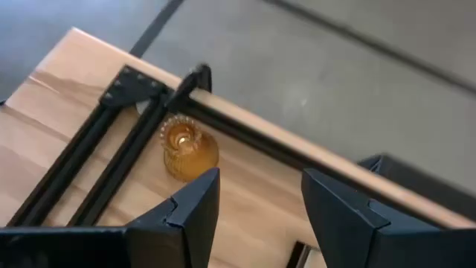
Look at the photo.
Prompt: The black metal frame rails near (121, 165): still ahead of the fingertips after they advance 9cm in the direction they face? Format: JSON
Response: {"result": true}

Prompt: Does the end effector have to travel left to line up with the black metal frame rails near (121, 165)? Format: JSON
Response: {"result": true}

